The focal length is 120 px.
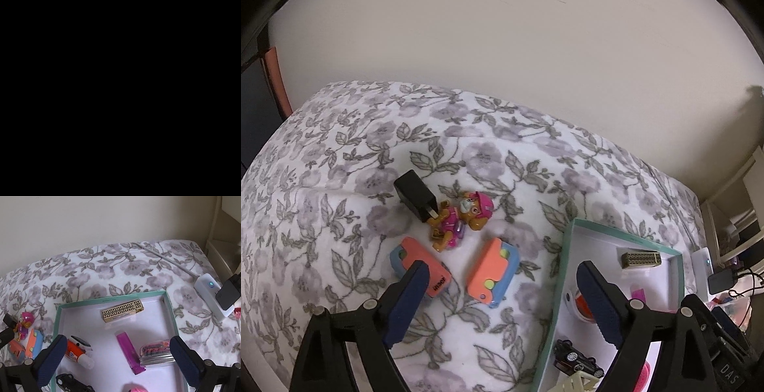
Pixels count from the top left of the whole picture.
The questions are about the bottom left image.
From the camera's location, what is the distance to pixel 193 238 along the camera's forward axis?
15.26 inches

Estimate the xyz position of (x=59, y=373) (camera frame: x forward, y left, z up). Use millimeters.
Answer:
(183, 119, -155)

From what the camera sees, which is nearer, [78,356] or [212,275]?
[78,356]

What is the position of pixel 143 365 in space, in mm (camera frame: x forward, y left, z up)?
(147, -32, -97)

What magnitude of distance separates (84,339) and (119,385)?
0.365ft

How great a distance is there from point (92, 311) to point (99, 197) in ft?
1.101

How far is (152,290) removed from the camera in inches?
10.75

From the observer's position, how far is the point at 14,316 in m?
0.281

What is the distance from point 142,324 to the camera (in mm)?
229

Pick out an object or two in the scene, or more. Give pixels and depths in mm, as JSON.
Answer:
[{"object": "tray", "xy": [172, 316], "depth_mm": 205}, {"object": "floral bed", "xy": [115, 270], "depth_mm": 321}]

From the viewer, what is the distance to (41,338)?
0.732 feet

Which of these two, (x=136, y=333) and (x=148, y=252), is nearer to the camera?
(x=136, y=333)

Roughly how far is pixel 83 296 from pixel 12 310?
28.5cm

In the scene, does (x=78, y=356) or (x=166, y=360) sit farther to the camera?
(x=78, y=356)

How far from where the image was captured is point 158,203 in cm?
30.2

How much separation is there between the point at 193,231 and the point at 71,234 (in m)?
0.452

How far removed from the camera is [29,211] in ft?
0.913

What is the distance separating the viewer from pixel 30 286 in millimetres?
343
